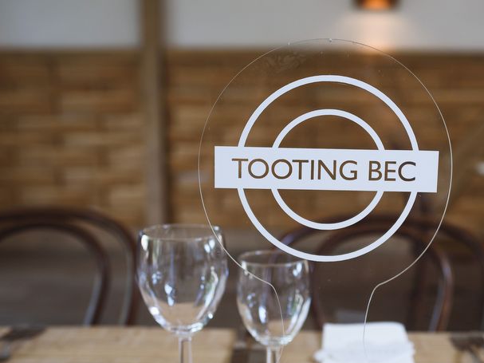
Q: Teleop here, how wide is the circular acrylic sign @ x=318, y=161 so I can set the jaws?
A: 18.0 cm
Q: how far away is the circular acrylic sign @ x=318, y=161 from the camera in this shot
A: 77.1 cm
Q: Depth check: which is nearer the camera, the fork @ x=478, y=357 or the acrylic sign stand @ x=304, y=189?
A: The acrylic sign stand
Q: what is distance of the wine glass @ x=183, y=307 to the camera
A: 86.3 cm
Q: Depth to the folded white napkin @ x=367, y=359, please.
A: 96.2 cm
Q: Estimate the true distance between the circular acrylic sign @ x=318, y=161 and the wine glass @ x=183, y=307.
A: 17.9 cm
